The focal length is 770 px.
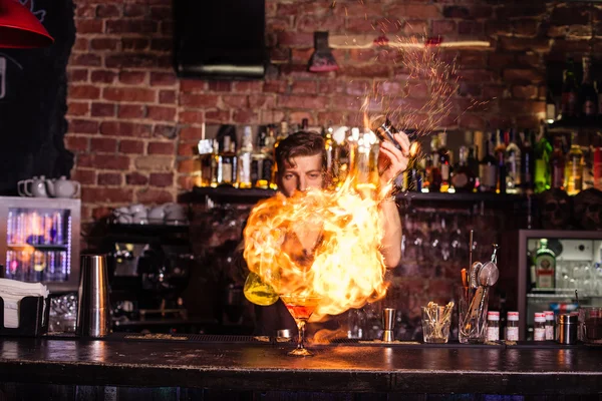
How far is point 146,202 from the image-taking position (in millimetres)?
5023

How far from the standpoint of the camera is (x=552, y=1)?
5125 millimetres

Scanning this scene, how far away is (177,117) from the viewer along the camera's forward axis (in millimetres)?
5051

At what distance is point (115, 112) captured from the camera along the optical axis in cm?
505

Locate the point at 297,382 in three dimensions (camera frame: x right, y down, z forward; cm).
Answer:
(-1, 51, 213)

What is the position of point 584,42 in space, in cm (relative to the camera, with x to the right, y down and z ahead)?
(189, -105, 512)

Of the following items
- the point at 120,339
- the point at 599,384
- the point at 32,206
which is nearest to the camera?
the point at 599,384

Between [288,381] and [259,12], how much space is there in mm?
3081

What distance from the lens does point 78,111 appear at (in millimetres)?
5055

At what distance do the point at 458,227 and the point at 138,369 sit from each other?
3236 millimetres

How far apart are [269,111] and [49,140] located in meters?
1.45

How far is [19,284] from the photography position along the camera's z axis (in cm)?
283

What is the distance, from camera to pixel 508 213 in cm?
505

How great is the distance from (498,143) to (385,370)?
3068mm

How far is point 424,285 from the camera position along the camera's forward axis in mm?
4988

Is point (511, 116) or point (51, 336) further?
point (511, 116)

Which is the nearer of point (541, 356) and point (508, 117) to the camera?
point (541, 356)

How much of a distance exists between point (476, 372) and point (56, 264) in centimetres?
315

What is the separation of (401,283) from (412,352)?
7.64 ft

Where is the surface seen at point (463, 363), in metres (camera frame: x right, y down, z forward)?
(0.50, 0.50, 2.36)

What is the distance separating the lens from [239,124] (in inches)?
198

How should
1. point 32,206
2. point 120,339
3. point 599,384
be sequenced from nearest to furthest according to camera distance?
point 599,384, point 120,339, point 32,206

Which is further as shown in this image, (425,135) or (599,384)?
(425,135)
